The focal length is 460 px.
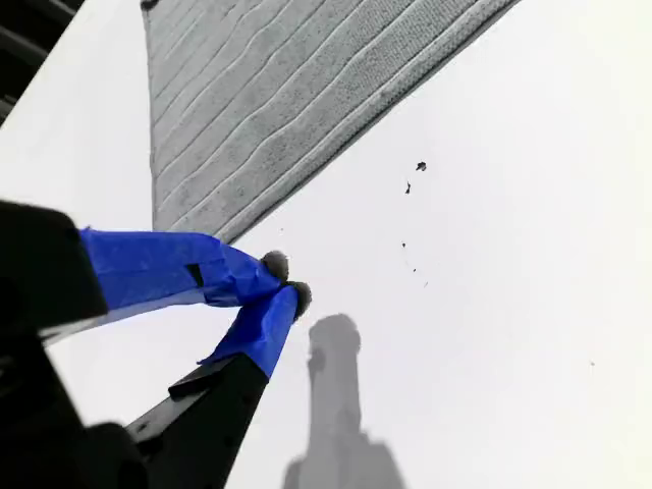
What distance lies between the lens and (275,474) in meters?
0.15

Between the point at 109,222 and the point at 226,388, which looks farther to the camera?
the point at 109,222

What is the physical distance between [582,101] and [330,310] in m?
0.09

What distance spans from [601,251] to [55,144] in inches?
17.51

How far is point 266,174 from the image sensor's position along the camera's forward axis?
0.639ft

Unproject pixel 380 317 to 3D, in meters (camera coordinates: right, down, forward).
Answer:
(0.015, 0.022, 0.140)

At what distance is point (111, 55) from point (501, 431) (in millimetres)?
406

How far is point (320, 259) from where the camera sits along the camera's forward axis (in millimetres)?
163

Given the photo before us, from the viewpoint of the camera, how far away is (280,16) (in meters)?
0.23

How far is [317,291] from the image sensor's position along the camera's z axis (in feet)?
0.52

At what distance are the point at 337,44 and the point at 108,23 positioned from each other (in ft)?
1.05

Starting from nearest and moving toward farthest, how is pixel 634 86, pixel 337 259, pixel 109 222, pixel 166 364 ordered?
pixel 634 86 → pixel 337 259 → pixel 166 364 → pixel 109 222

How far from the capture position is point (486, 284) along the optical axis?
123 mm

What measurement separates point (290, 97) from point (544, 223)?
0.415ft

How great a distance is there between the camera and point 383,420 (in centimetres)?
12.9

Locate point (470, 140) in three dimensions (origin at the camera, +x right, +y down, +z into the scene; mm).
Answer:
(42, -31, 140)

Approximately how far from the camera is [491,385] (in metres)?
0.11

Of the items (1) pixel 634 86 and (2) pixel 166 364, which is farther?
(2) pixel 166 364

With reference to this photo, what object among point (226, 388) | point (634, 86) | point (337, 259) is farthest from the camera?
point (337, 259)

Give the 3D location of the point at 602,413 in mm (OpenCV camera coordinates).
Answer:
(58, 36, 98)

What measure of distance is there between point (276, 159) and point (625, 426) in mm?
148

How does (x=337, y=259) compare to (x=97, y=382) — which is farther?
(x=97, y=382)

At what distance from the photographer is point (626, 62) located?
4.62 inches
